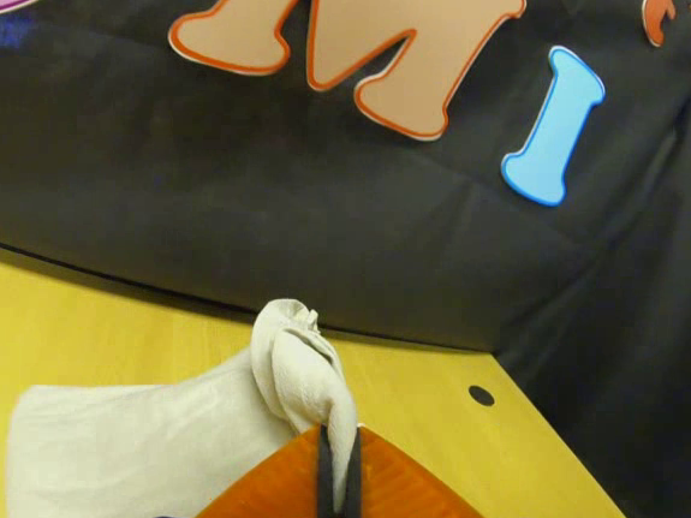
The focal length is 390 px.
**Question:** Please report the distance between the lens and point (380, 313). A rough figure will do. Use a full sentence.
**Answer:** The depth at point (380, 313) is 51 cm.

**Question:** camera to point (255, 138) distance pls
A rough figure will do. Use a full sentence.
**Answer:** Point (255, 138) is at a depth of 35 cm.

**Question:** distance camera point (547, 481)
A rough figure will do. Use a full sentence.
**Answer:** Along the camera's viewing axis, point (547, 481) is 41 cm out.

**Question:** Determine whether point (538, 432) is positioned farther from the camera than point (159, 177). (Y/N)
**Answer:** Y

**Question:** Quick one: depth of point (131, 265)? A rough figure will do. Use a full sentence.
**Answer:** In this image, the depth of point (131, 265) is roughly 37 cm.

